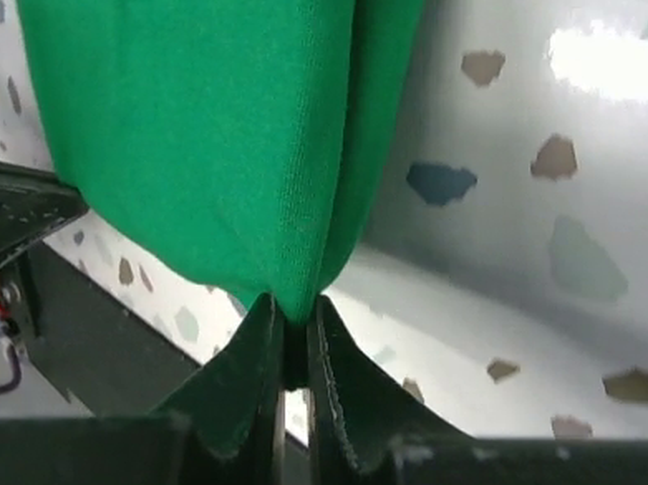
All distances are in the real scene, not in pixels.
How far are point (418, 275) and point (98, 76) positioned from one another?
0.470 feet

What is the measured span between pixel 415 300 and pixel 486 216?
3.7 cm

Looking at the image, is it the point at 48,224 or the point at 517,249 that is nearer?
the point at 517,249

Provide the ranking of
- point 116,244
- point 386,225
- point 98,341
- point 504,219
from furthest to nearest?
point 98,341 → point 116,244 → point 386,225 → point 504,219

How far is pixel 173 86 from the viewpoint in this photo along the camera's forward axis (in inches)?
8.06

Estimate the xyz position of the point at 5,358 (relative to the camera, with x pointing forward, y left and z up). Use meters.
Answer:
(0.539, 0.268, -0.098)

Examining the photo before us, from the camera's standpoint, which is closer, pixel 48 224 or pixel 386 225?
pixel 386 225

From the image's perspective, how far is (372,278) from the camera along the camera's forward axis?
7.28 inches

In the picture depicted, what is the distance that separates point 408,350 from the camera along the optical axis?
185 mm

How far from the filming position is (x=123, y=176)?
246mm

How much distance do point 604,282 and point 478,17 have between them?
0.060 meters

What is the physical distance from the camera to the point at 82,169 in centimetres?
26.9

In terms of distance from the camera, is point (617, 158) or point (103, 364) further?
point (103, 364)

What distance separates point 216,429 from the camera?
0.074 meters

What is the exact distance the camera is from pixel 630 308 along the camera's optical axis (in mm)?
133

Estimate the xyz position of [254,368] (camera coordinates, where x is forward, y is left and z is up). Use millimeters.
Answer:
(97, 10, -19)

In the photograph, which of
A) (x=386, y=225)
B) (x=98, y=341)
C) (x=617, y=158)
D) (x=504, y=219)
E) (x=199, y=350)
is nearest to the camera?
(x=617, y=158)

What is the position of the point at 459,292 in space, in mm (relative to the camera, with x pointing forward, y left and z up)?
(163, -34, -12)

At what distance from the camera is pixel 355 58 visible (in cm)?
14.4

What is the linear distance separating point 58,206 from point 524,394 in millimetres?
213

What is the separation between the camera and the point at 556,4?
0.120 m
